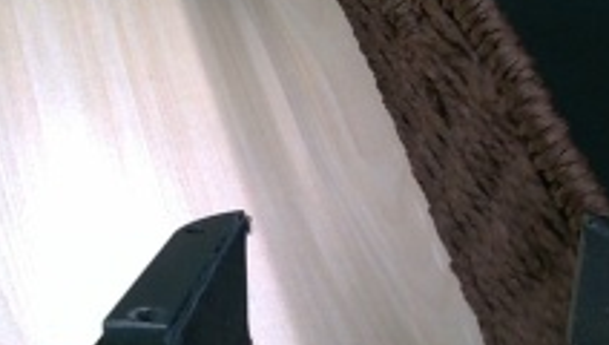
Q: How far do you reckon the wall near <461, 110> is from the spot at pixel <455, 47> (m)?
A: 0.021 m
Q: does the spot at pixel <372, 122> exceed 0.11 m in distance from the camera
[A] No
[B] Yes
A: B
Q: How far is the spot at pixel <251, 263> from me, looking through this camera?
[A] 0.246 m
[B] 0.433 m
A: A
